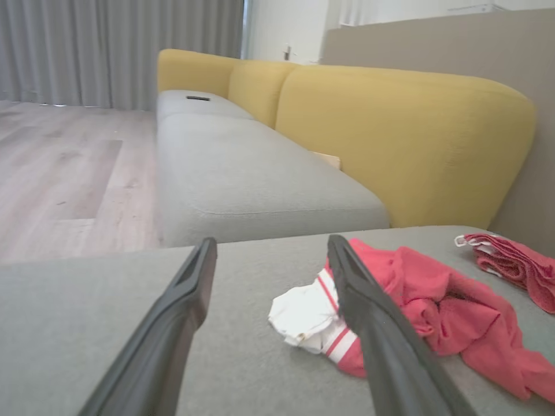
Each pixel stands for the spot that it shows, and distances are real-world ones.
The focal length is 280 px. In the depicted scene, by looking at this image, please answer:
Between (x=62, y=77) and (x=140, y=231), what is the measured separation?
283.5 cm

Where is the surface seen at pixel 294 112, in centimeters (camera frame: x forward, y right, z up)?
(141.6, 8.3, 46.8)

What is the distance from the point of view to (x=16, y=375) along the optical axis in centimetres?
19.3

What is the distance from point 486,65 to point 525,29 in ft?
0.409

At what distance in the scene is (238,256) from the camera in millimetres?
387

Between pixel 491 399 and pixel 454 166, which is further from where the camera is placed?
pixel 454 166

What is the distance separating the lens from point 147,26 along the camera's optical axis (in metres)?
2.930

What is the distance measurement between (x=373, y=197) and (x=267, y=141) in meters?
0.463

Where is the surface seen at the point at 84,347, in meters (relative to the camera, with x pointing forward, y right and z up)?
(0.223, -0.162, -0.117)

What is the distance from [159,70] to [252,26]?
3.611ft

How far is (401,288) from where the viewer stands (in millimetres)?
249

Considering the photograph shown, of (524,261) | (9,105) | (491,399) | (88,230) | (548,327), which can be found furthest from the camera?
(9,105)

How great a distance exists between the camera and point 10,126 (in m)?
1.997

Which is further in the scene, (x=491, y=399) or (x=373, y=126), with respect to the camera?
(x=373, y=126)

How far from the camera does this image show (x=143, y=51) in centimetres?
301.0

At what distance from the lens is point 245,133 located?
1.127m

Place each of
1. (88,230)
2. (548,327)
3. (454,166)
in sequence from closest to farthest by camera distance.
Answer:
(548,327) → (454,166) → (88,230)

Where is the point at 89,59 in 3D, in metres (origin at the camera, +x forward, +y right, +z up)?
(2.853, -1.933, 1.528)

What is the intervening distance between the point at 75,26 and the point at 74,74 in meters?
0.451

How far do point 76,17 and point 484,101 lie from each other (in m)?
3.530

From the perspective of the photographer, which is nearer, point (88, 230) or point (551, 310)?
point (551, 310)

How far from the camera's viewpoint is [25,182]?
124.6 cm

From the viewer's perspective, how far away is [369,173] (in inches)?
36.09
